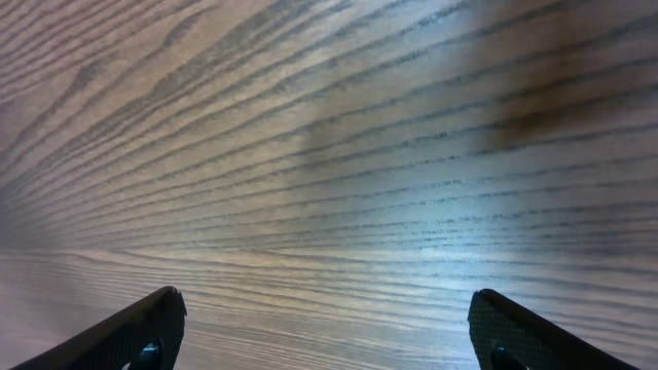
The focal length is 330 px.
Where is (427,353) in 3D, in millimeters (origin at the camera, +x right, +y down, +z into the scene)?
(56, 93, 182)

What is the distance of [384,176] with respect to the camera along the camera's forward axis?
137 mm

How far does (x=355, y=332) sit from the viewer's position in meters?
0.196

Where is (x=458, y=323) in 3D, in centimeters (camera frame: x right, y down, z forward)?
(6.5, 6.8, 16.3)

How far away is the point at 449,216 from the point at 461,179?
0.058 ft

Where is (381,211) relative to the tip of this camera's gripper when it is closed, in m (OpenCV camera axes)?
(0.025, -0.023, 0.052)

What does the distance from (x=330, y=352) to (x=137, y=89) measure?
19.0 cm

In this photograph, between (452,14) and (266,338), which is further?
(266,338)

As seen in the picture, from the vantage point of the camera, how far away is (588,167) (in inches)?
4.24

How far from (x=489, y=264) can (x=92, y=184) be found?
0.243 meters

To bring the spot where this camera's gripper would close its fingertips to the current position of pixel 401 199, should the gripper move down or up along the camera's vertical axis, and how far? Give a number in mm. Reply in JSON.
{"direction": "up", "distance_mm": 28}

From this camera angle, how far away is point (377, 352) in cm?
19.7

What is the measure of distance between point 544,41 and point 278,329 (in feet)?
0.700

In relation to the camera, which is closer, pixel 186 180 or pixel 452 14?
pixel 452 14

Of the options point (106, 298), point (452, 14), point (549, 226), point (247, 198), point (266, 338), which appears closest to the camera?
point (452, 14)

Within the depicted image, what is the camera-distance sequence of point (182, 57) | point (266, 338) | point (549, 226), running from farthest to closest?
point (266, 338) → point (182, 57) → point (549, 226)

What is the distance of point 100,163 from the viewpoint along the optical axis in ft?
0.679

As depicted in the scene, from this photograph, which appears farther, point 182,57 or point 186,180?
point 186,180

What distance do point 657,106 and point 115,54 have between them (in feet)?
0.686

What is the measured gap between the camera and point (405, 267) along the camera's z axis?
157 mm

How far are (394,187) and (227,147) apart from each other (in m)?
0.081

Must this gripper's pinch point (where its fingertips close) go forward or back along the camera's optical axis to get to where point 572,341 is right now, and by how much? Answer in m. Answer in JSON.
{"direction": "back", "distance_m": 0.033}

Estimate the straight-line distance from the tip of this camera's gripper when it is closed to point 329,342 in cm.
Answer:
13.3

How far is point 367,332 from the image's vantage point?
0.192 metres

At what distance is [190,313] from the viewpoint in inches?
10.26

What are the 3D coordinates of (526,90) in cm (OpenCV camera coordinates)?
(6.3, -2.9, 10.4)

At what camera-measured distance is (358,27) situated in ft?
0.370
